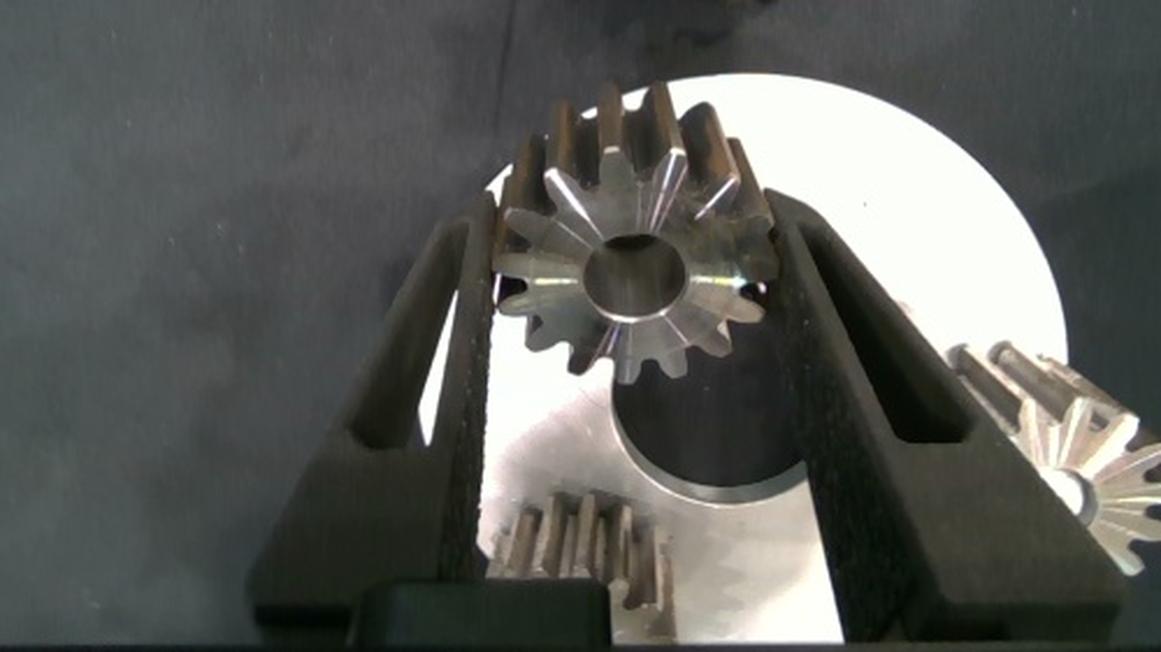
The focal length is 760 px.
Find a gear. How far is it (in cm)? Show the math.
Position in the image: (635, 247)
Endpoints: (617, 88), (644, 360)
Size in the image = sqrt((644 - 617)**2 + (360 - 88)**2) = 273 px
Physical size ~ 4.4 cm
Depth = focal length * physical size / size in the image = 760 * 4.4 / 273 = 12.2 cm
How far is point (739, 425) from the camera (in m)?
0.17
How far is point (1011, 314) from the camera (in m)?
0.15
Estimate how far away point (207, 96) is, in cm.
16.5
